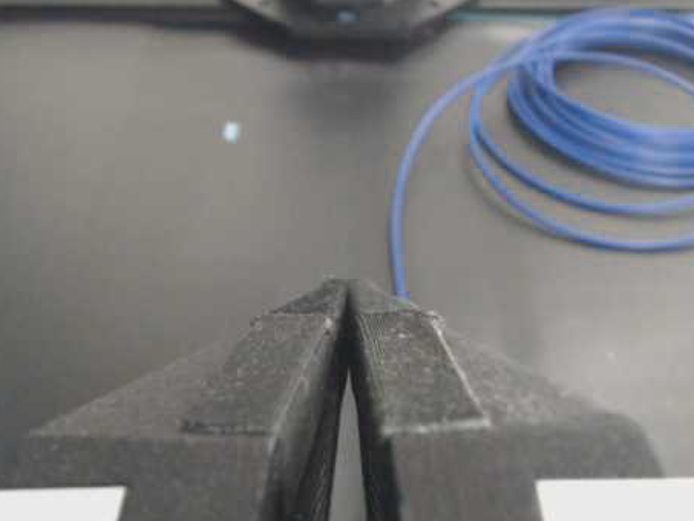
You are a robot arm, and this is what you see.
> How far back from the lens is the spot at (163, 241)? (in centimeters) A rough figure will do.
48 centimeters
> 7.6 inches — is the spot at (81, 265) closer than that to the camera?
no
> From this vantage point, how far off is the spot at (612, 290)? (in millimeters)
456 millimeters
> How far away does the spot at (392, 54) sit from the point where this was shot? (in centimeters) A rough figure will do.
63 centimeters
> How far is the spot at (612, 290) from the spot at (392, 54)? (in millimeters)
250 millimeters
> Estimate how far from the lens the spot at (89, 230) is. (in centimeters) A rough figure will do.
49 centimeters
